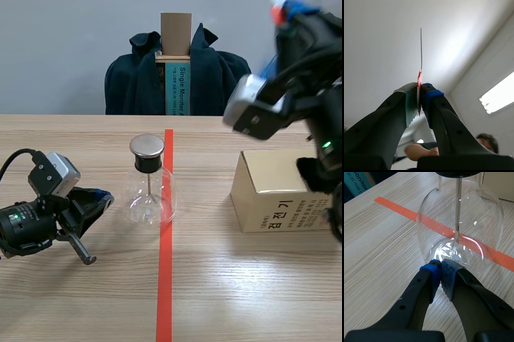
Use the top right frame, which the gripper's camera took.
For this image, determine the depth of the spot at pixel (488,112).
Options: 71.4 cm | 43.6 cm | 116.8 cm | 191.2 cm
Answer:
191.2 cm
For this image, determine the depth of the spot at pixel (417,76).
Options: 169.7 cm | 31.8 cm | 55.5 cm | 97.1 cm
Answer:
169.7 cm
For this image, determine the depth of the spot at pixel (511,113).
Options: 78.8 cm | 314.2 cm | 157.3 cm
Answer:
157.3 cm
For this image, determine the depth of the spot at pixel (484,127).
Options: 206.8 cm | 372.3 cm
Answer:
206.8 cm
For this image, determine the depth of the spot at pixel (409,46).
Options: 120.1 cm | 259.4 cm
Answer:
120.1 cm
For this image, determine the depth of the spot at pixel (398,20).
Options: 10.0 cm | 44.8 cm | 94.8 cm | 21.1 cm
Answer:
94.8 cm
